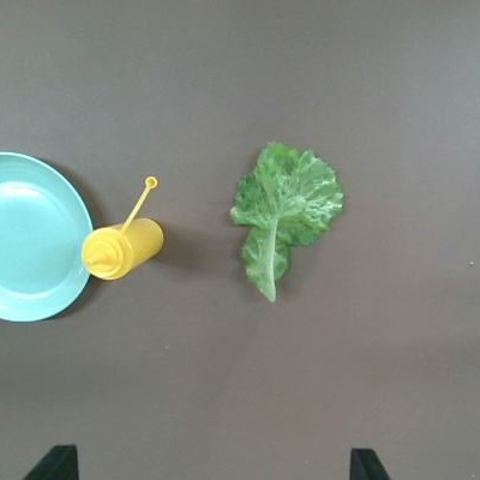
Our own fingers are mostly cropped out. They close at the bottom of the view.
**Question:** How far does the lettuce leaf sit to either side of the jaws (mm)?
**Answer:** Right: 52 millimeters

**Question:** What is the projected distance from the fingertips to the lettuce leaf along the approach direction (mm)?
**Answer:** About 371 millimeters

**Question:** Homework: given the wrist camera view, must the robot's hand move up or down to point directly at the lettuce leaf?
**Answer:** Up

